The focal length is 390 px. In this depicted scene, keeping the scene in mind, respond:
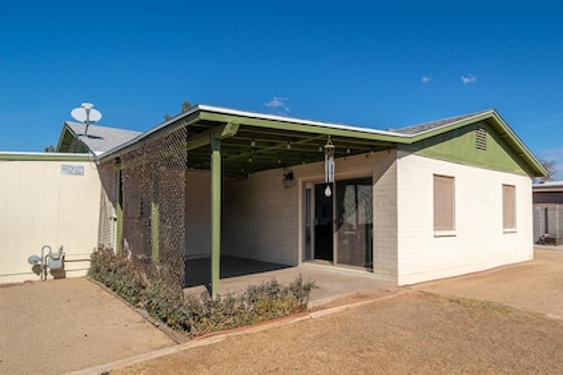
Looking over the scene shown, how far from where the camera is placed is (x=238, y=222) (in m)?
12.8

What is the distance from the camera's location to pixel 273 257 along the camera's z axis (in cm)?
1098

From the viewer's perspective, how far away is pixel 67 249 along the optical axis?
930cm

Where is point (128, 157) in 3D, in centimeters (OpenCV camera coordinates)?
(-298, -58, 812)

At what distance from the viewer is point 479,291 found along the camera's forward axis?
7.04 m

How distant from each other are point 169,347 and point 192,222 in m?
8.14

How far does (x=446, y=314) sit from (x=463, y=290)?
1994 mm

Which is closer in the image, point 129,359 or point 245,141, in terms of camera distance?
point 129,359

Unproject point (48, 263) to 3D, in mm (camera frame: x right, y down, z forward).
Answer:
(-4926, 1648, 8867)

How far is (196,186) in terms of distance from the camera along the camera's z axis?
12.5 m

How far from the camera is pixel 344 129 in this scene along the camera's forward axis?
255 inches

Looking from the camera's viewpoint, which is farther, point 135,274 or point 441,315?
point 135,274

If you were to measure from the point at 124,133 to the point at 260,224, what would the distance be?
5.76 metres

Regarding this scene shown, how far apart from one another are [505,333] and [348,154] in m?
4.98

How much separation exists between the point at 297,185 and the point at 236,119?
5.06 metres

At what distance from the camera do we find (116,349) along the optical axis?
448 centimetres

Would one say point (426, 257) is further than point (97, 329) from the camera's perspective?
Yes

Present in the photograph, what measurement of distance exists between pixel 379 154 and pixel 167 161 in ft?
13.4

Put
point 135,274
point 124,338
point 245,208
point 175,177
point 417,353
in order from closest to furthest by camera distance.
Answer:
1. point 417,353
2. point 124,338
3. point 175,177
4. point 135,274
5. point 245,208

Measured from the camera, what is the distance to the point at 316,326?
16.7 feet

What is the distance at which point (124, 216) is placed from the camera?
895cm

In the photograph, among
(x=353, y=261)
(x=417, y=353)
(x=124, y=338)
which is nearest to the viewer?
(x=417, y=353)

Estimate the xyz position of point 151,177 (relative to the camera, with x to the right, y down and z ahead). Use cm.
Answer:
(-229, -17, 727)
